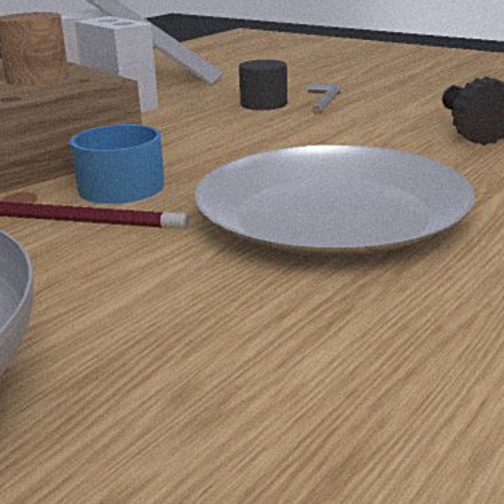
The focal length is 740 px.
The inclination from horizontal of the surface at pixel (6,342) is 82 degrees.
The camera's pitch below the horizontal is 26 degrees.
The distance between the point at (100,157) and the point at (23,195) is 2.5 inches.
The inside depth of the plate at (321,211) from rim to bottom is 0.6 inches.
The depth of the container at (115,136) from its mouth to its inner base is 1.1 inches.
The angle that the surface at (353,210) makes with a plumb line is 90 degrees.
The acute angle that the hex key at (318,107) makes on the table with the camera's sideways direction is 72 degrees.
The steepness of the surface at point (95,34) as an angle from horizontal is 90 degrees.
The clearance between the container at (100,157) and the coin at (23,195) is 1.0 inches.
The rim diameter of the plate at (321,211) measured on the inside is 6.1 inches.
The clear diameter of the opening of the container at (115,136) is 2.0 inches.
